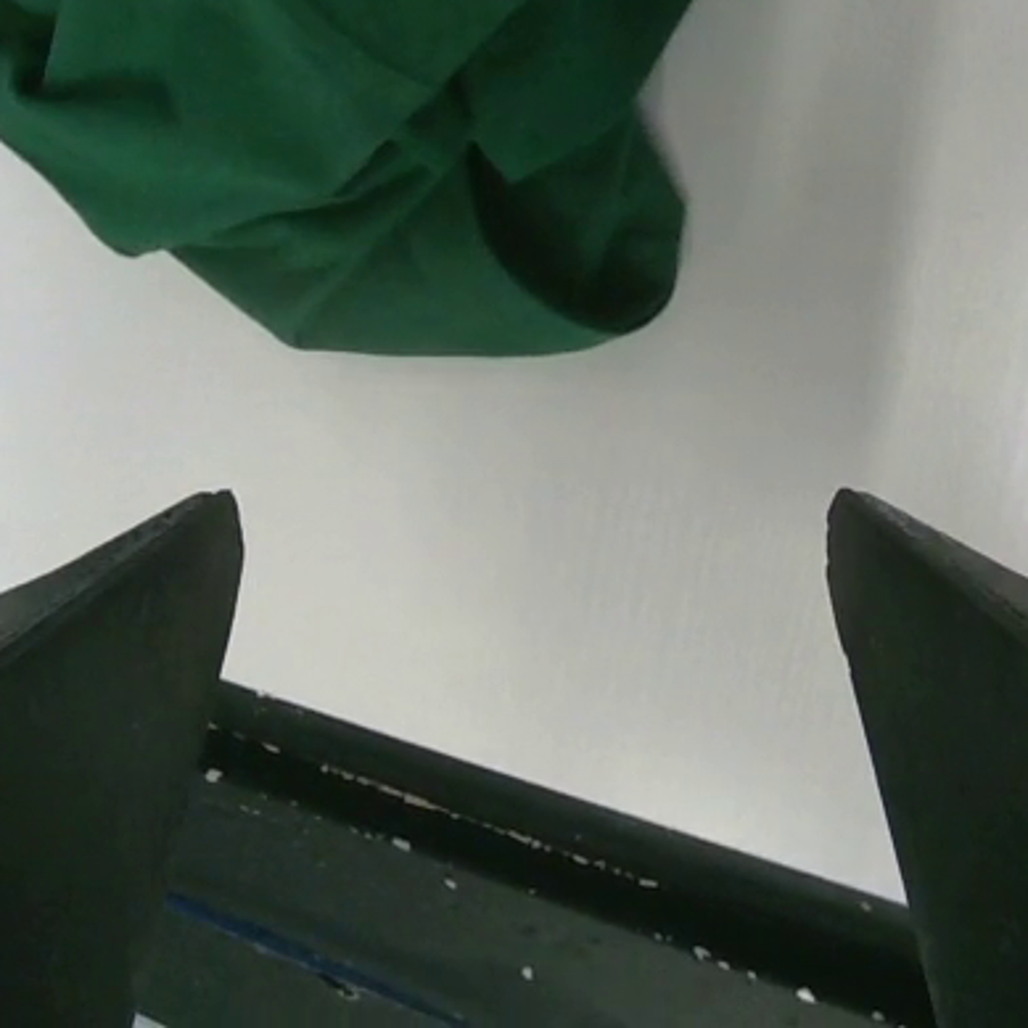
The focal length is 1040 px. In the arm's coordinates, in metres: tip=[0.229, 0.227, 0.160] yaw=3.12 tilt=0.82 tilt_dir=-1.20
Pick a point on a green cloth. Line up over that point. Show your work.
Green cloth: pixel (318, 22)
Going straight down, the gripper lands at: (729, 374)
Error right in the picture ≈ -0.074 m
Error up in the picture ≈ 0.083 m
Picture right, in the arm's axes = (cos(yaw), sin(yaw)) = (cos(3.12), sin(3.12)) = (-1.000, 0.022)
Picture up, in the arm's axes = (-sin(yaw), cos(yaw)) = (-0.022, -1.000)
Move = error right × picture right + error up × picture up = -0.074 × (-1.000, 0.022) + 0.083 × (-0.022, -1.000) = (0.072, -0.085) m
Target = tip + move = (0.229, 0.227) + (0.072, -0.085) = (0.301, 0.142) m
Distance to move = √(0.072² + (-0.085)²) = 0.111 m
Lined up before moving (within 0.02 m)? 0.111 ≥ 0.02, so no
